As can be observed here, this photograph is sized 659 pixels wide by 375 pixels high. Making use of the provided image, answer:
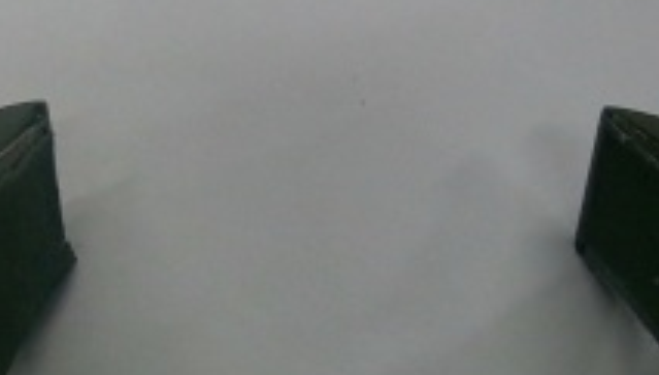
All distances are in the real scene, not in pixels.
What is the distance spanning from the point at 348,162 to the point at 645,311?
50 millimetres

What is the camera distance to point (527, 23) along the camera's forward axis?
13.5cm

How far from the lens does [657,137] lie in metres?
0.081

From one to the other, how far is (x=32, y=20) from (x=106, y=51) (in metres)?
0.018

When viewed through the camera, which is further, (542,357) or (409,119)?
(409,119)

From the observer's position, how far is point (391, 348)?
0.098 meters

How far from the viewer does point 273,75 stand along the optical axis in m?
0.123

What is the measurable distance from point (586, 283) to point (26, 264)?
8.1 centimetres

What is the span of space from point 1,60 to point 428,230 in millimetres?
83

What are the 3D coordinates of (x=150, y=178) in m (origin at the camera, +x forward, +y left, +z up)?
(0.110, 0.030, 0.002)

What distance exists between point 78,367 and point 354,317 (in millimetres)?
40

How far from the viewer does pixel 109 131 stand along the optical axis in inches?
4.47

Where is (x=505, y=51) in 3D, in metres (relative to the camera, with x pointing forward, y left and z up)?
(0.131, -0.034, 0.026)

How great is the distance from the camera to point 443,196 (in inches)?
4.43

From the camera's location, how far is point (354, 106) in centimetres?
12.1

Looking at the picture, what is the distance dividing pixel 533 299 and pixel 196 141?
0.196 feet

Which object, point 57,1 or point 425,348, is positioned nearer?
point 425,348

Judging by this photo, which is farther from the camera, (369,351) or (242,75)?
(242,75)

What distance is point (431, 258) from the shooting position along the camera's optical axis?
0.106 meters

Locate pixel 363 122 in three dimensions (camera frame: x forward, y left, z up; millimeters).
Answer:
(119, -6, 12)

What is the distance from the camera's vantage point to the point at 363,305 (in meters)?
0.101
